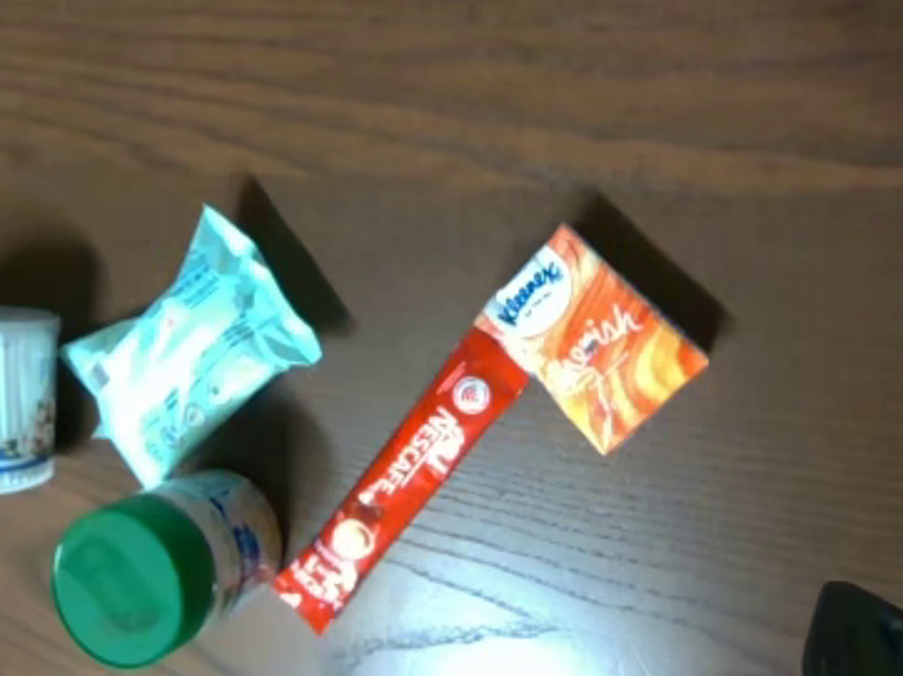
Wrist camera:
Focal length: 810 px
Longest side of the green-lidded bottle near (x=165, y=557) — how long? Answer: about 9.7 centimeters
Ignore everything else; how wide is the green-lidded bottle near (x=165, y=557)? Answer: about 6.0 centimeters
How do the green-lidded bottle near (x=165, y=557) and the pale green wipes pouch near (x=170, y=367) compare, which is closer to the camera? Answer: the green-lidded bottle
